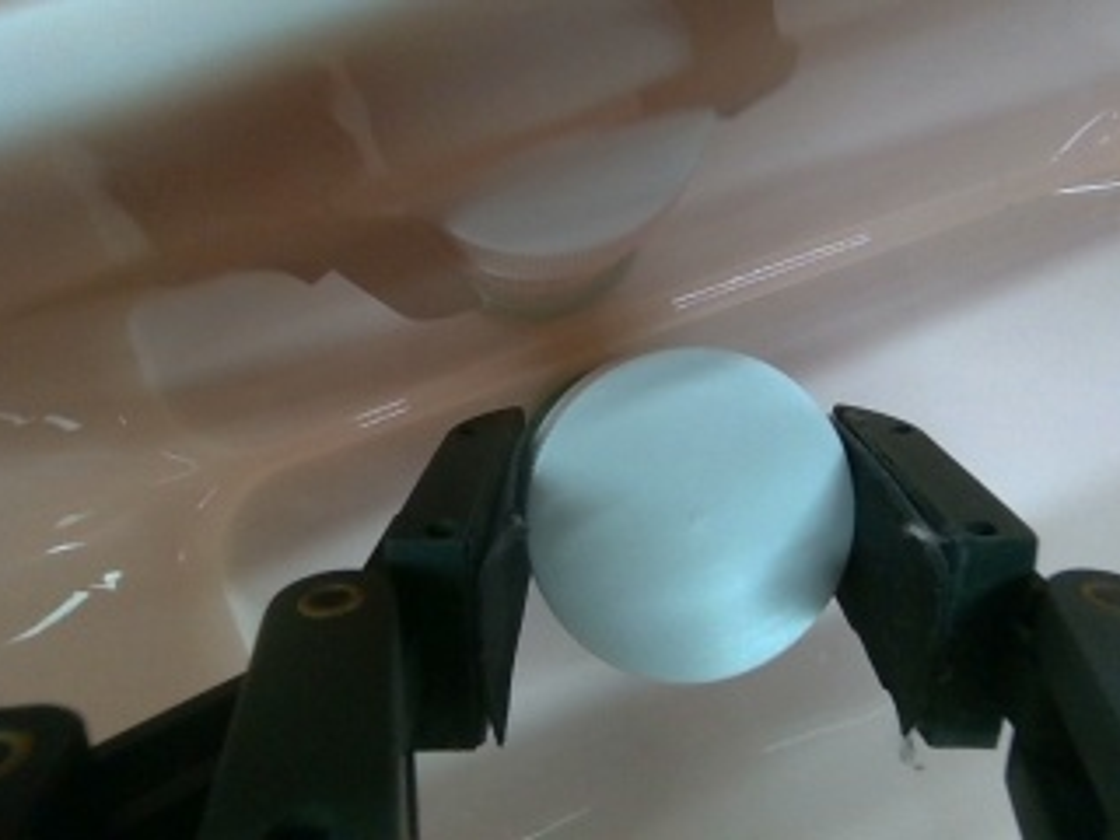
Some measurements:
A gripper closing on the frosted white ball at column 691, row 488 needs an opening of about 1.5in.
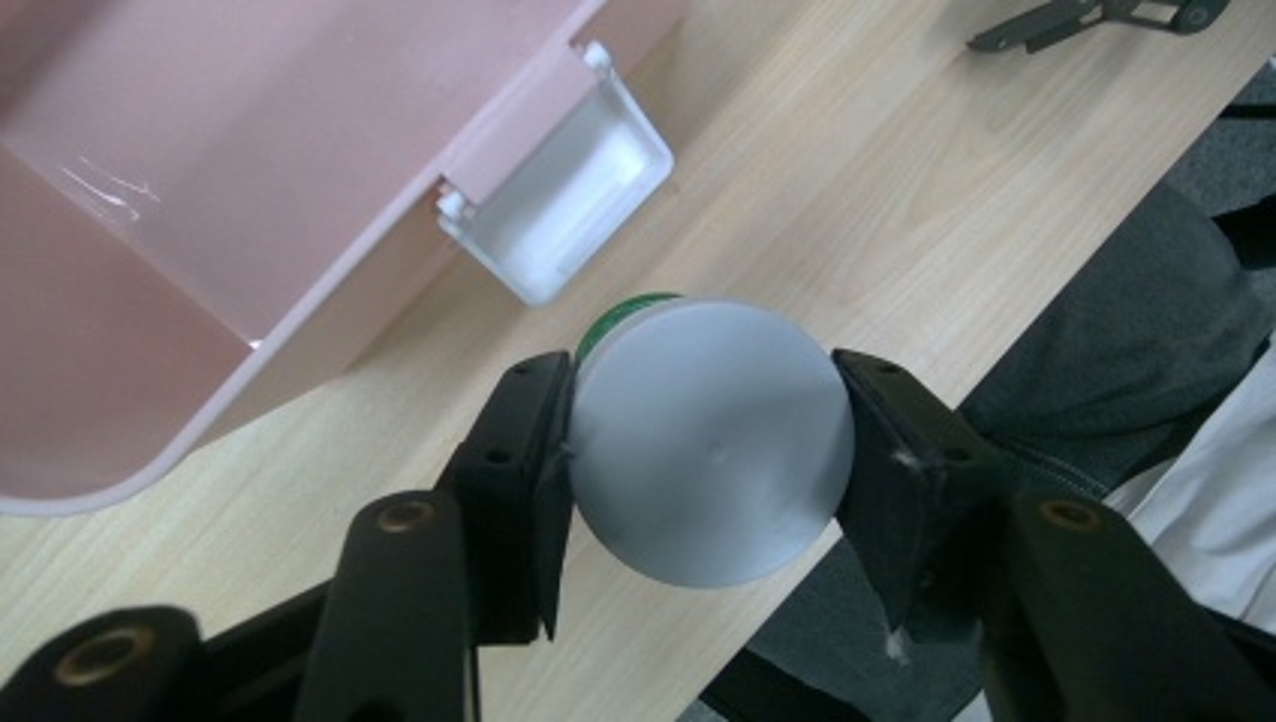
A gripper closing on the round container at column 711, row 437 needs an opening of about 1.6in.
